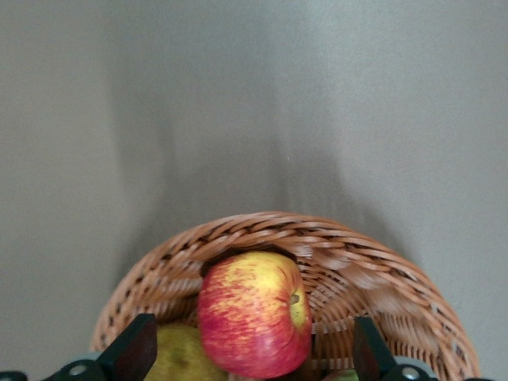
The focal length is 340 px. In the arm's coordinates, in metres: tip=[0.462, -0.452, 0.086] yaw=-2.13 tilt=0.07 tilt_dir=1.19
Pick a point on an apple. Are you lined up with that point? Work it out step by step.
Apple: pixel (255, 313)
Spot straight below the gripper: (257, 329)
Gap right in the image ≈ -0.002 m
Gap up in the image ≈ 0.008 m
Image right, in the arm's axes = (cos(yaw), sin(yaw)) = (cos(-2.13), sin(-2.13)) = (-0.531, -0.848)
Image up, in the arm's axes = (-sin(yaw), cos(yaw)) = (0.848, -0.531)
Move = gap right * image right + gap up * image up = -0.002 * (-0.531, -0.848) + 0.008 * (0.848, -0.531) = (0.008, -0.003) m
Goal = tip + move = (0.462, -0.452) + (0.008, -0.003) = (0.470, -0.455) m
Distance to move = sqrt(0.008^2 + (-0.003)^2) = 0.009 m
Lined up (within 0.02 m)? 0.009 < 0.02, so yes
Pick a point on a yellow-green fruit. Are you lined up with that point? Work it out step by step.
Yellow-green fruit: pixel (180, 373)
Spot straight below the gripper: (257, 329)
Gap right in the image ≈ -0.050 m
Gap up in the image ≈ -0.037 m
Image right, in the arm's axes = (cos(yaw), sin(yaw)) = (cos(-2.13), sin(-2.13)) = (-0.531, -0.848)
Image up, in the arm's axes = (-sin(yaw), cos(yaw)) = (0.848, -0.531)
Move = gap right * image right + gap up * image up = -0.050 * (-0.531, -0.848) + (-0.037) * (0.848, -0.531) = (-0.005, 0.062) m
Goal = tip + move = (0.462, -0.452) + (-0.005, 0.062) = (0.457, -0.390) m
Distance to move = sqrt((-0.005)^2 + 0.062^2) = 0.062 m
Lined up (within 0.02 m)? 0.062 >= 0.02, so no
